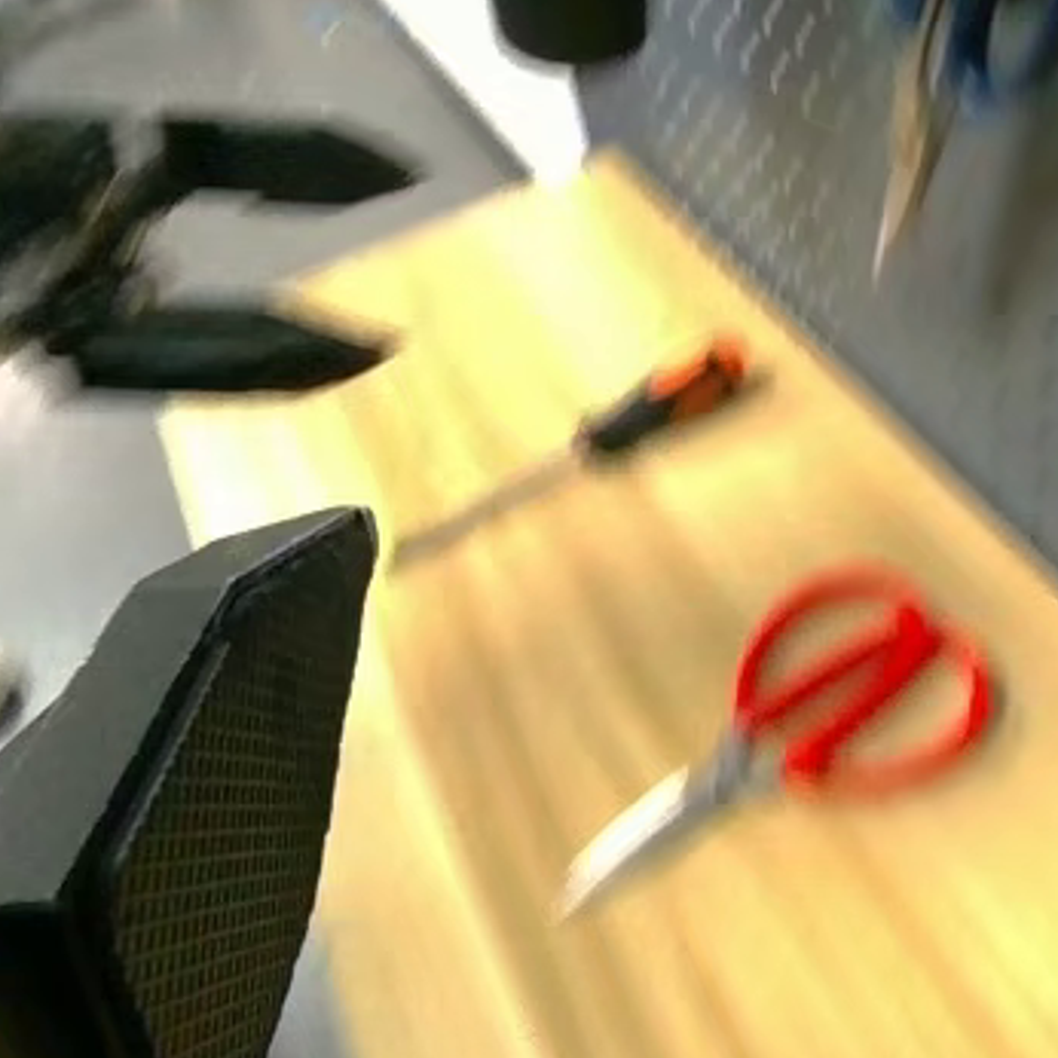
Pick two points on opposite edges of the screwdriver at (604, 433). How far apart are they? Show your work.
True size ≈ 17.0 cm
Edge pixels: (398, 542), (744, 360)
Size in the image = sqrt((744 - 398)^2 + (542 - 360)^2) = 391 px
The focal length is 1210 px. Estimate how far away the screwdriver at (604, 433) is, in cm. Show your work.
Depth = focal length * true size / size in the image = 1210 * 17.0 / 391 = 52.6 cm
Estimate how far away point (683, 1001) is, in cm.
35.9
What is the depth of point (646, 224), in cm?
64.7
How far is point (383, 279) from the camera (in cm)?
66.7
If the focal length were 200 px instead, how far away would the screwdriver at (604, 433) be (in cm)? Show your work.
Depth = focal length * true size / size in the image = 200 * 17.0 / 391 = 8.7 cm
